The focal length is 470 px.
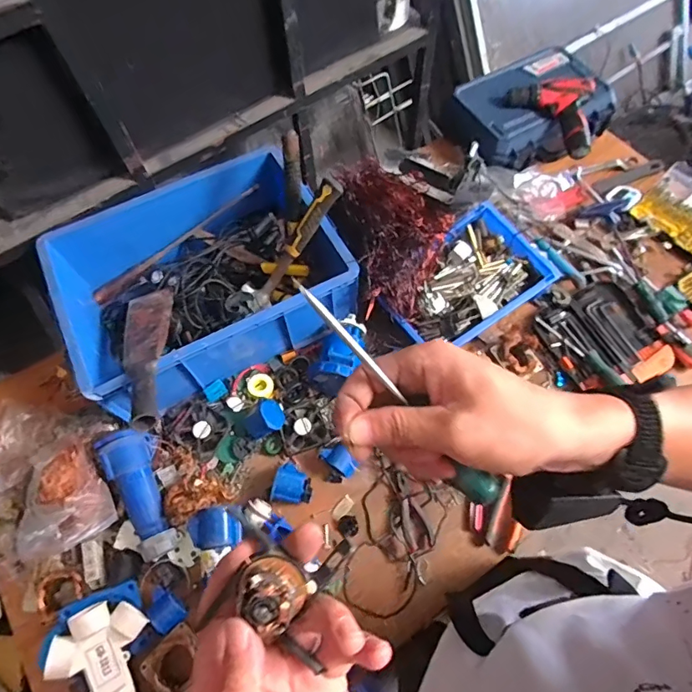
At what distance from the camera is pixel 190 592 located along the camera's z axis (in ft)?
2.46

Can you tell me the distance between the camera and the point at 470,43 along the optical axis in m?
1.76

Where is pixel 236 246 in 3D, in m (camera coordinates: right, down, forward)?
(-0.231, -0.212, 0.991)

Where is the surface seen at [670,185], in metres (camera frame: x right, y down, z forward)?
(0.779, -0.386, 1.121)

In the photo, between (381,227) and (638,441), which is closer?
(638,441)

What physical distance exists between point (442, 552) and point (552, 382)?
15.46 inches

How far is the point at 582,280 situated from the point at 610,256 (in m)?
0.13

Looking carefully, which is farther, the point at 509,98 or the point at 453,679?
the point at 509,98

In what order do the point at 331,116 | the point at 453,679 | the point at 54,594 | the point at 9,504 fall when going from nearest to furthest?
1. the point at 453,679
2. the point at 54,594
3. the point at 9,504
4. the point at 331,116

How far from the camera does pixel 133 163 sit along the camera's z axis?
878mm

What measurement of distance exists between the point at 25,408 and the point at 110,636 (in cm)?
44.9

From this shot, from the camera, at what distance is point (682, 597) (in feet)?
1.12

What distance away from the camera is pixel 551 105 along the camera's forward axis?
3.648 feet

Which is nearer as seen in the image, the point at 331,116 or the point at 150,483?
the point at 150,483

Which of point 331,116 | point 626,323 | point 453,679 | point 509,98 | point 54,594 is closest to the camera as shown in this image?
point 453,679

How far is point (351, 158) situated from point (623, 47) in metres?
1.63

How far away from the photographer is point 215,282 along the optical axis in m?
0.91

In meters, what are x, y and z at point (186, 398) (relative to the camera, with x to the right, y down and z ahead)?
(-0.294, 0.096, 0.863)

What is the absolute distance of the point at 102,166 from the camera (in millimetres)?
847

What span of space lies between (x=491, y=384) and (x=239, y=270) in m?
0.78

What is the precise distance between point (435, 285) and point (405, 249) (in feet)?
0.36

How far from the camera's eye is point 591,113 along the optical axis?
1.13 metres

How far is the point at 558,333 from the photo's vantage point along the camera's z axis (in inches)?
37.02
